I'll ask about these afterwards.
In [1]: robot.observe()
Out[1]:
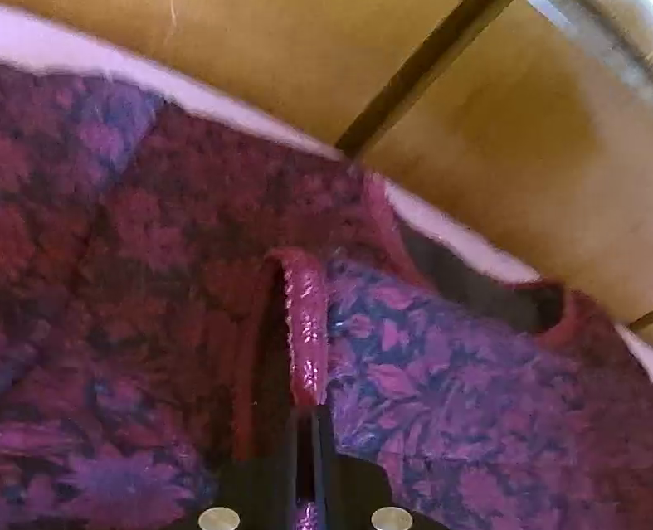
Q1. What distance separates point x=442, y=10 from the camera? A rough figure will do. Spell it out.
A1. Two hundred forty-four millimetres

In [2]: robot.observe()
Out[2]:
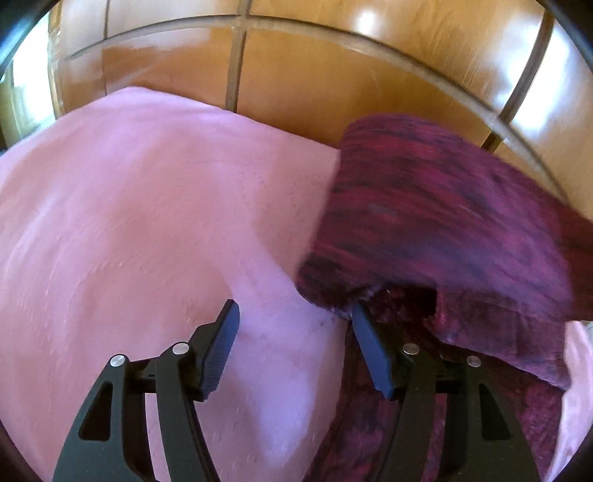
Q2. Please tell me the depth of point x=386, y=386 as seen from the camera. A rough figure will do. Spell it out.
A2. Sixty-four millimetres

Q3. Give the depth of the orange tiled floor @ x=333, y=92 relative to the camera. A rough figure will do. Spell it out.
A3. Two hundred eighty-one millimetres

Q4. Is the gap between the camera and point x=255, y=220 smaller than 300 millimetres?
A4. Yes

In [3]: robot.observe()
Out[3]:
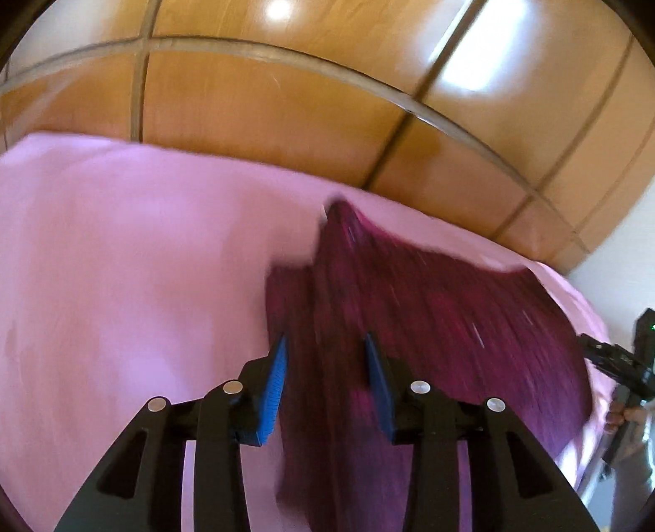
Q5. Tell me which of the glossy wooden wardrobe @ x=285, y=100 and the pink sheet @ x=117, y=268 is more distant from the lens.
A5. The glossy wooden wardrobe

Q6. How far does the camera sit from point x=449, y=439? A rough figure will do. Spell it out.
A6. Fifty millimetres

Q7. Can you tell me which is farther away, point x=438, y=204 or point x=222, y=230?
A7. Point x=438, y=204

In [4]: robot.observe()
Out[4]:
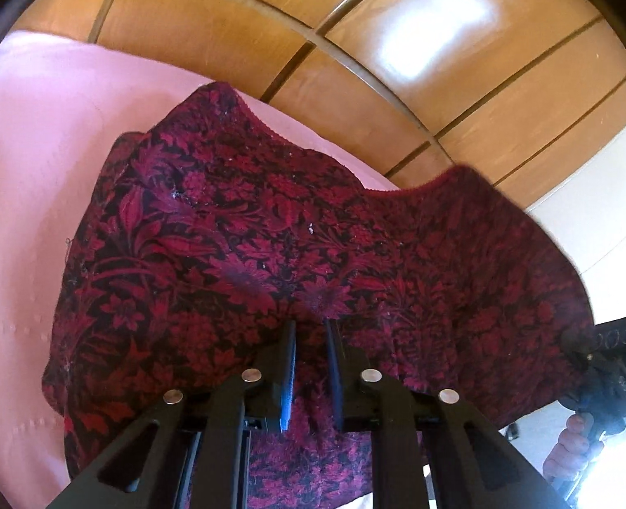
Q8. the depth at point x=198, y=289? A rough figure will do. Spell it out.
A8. Ninety-six millimetres

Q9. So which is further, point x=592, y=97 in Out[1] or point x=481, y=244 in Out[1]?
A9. Point x=481, y=244 in Out[1]

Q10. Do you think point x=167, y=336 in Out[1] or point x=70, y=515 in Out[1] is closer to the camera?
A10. Point x=70, y=515 in Out[1]

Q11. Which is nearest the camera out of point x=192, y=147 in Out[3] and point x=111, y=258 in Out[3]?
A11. Point x=111, y=258 in Out[3]

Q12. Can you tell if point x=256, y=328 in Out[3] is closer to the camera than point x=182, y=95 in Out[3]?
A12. Yes

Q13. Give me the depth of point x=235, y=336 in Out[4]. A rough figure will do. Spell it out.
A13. Ninety-eight millimetres

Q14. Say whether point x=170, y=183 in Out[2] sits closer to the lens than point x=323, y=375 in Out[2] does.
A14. No

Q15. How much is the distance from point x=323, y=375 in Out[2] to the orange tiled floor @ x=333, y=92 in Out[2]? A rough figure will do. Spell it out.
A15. Three hundred fifty millimetres

